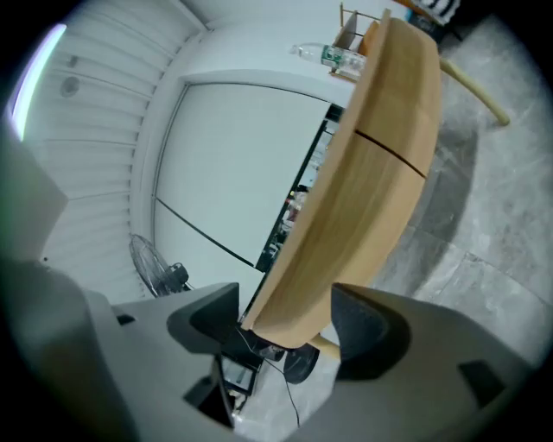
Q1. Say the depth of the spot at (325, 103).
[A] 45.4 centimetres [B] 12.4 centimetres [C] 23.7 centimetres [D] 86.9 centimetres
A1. D

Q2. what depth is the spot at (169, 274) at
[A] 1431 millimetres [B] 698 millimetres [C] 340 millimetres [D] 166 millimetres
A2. B

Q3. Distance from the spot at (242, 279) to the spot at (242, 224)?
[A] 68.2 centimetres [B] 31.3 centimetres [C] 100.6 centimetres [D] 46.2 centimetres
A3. A

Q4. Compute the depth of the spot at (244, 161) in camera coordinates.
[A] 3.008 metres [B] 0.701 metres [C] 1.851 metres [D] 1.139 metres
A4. D

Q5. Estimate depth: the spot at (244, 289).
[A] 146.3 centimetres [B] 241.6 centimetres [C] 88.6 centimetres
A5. A

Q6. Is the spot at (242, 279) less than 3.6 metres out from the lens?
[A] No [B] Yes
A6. B

